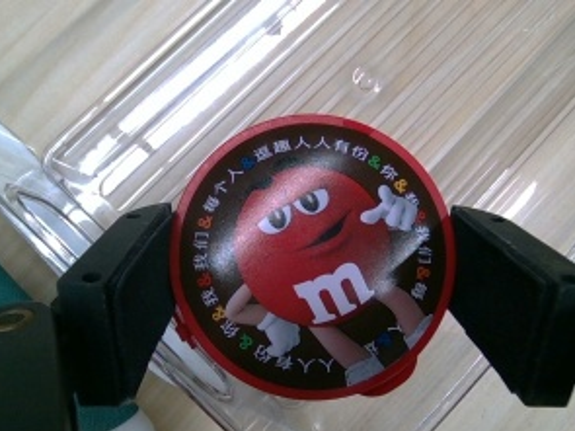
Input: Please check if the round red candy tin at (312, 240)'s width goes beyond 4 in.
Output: no
